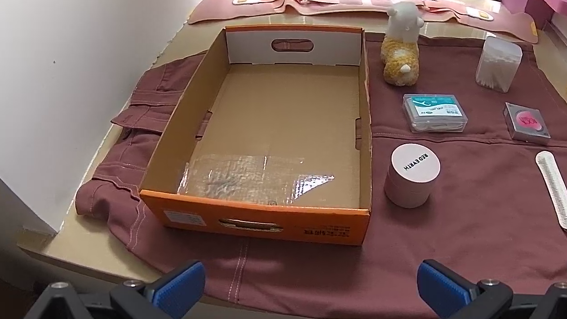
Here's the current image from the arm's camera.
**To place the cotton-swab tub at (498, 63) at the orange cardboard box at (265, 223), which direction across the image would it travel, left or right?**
Left.

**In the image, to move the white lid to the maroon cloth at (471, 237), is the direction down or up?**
Down.

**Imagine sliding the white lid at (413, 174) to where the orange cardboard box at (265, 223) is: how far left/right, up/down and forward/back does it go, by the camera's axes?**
14.8 centimeters left, 4.7 centimeters down, 2.6 centimeters back.

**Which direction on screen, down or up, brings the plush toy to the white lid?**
Down.

